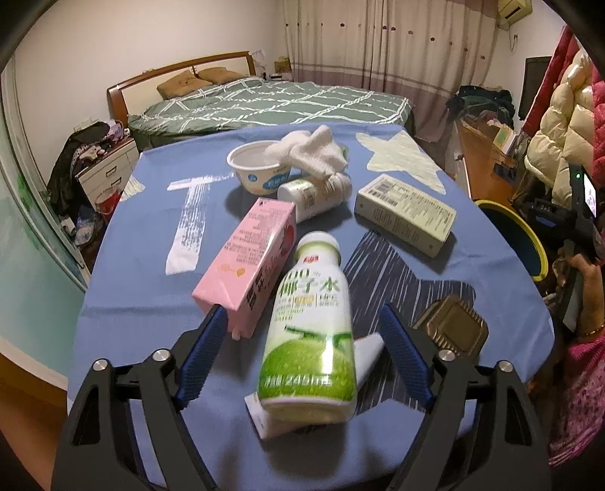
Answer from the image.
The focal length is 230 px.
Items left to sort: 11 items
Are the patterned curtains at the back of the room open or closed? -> Closed
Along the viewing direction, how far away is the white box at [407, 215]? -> Estimated at 237 millimetres.
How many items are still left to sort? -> 11 items
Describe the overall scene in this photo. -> A gripper reaches over a table with a blue cloth that holds several packages, containers and a white cloth. Behind the table is a bedroom with a bed, a bedside cabinet and long curtains. A person's hand holding a device is visible at the right edge.
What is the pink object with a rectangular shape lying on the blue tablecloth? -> It is a pink carton with printing on its sides.
